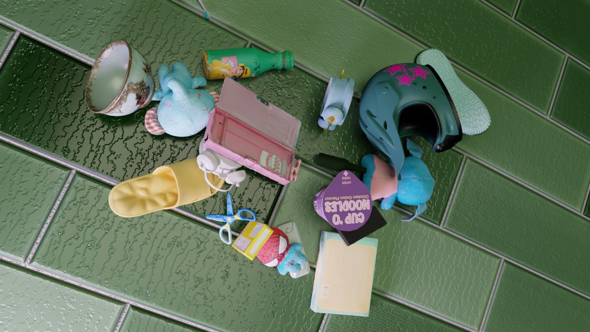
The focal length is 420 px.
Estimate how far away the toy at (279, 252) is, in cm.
98.5
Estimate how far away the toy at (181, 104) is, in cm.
93.5
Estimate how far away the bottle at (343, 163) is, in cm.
104.5
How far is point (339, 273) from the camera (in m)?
1.021
